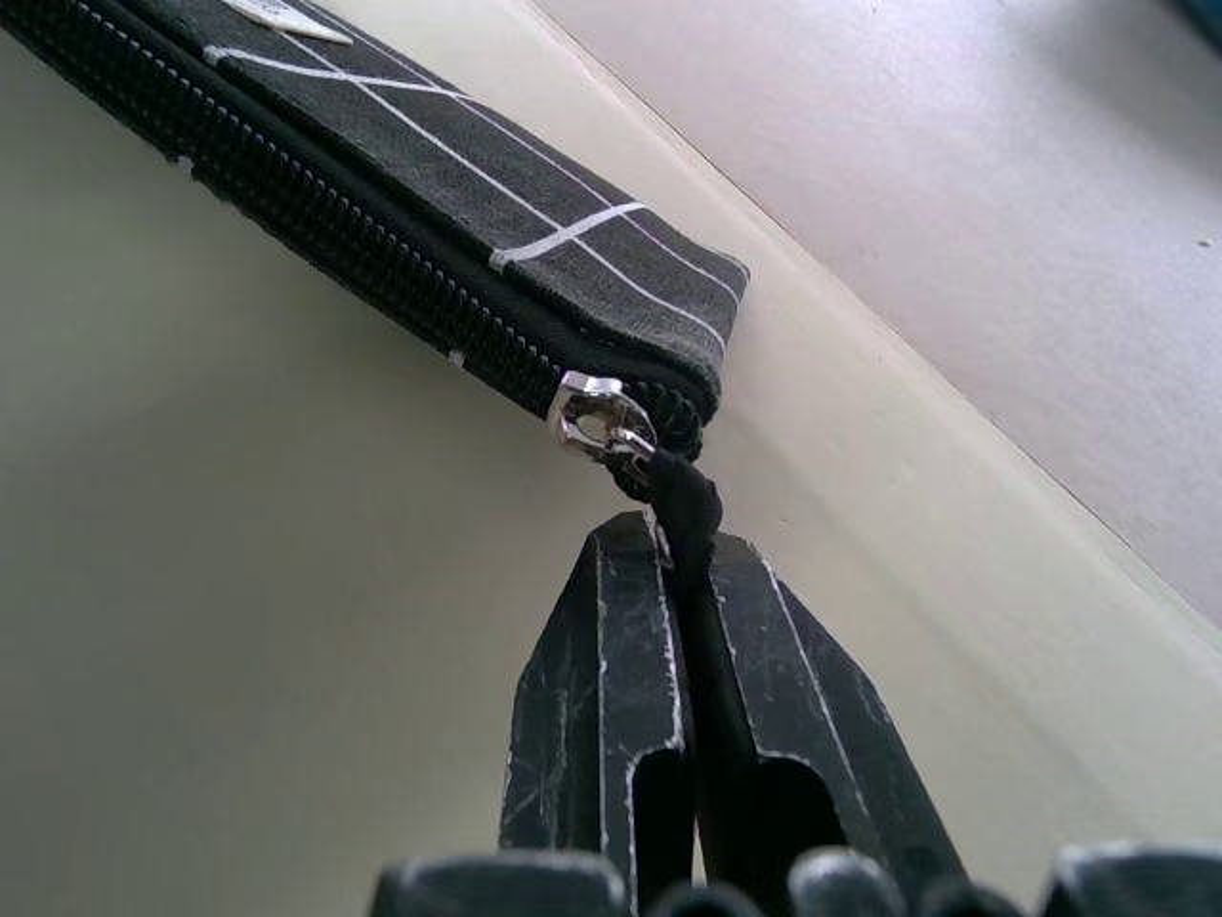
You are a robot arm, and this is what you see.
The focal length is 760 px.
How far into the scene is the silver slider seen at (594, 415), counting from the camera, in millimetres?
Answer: 89
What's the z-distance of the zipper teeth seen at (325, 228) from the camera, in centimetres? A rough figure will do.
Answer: 9
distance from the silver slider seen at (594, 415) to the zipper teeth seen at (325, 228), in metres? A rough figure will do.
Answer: 0.04
